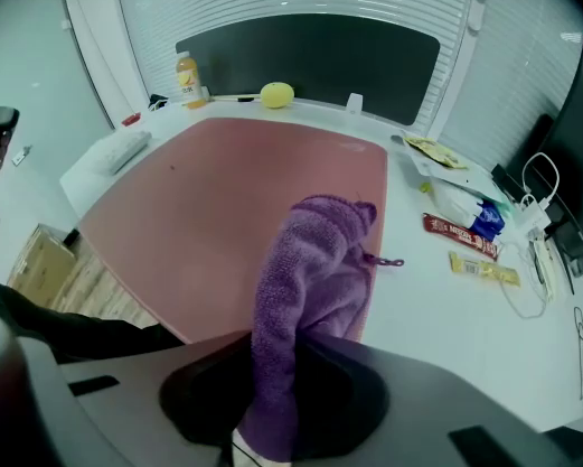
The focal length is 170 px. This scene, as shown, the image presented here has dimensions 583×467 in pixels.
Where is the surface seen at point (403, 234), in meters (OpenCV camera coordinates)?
(0.127, -0.001, 0.177)

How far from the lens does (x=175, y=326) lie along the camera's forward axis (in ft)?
0.357

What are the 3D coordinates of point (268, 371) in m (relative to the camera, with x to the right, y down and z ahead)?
(-0.012, 0.076, 0.076)

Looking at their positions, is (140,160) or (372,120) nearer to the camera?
(140,160)

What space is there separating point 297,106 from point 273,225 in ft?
1.442

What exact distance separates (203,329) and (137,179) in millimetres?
292

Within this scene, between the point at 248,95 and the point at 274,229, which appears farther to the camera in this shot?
the point at 248,95

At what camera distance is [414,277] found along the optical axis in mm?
147

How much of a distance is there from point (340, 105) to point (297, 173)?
0.356 meters

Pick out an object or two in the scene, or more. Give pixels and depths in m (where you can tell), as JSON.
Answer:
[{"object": "dark panel", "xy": [310, 52]}, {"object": "purple cloth", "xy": [312, 267], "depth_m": 0.100}]

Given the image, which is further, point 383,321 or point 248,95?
point 248,95

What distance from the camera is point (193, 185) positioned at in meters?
0.211

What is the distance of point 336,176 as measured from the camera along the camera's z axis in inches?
8.97

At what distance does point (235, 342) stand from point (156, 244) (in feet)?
0.491

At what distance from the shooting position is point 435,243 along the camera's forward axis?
0.564 feet

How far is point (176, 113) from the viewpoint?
46.6 centimetres

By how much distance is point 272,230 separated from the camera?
0.170 meters

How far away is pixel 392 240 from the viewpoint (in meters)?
0.171
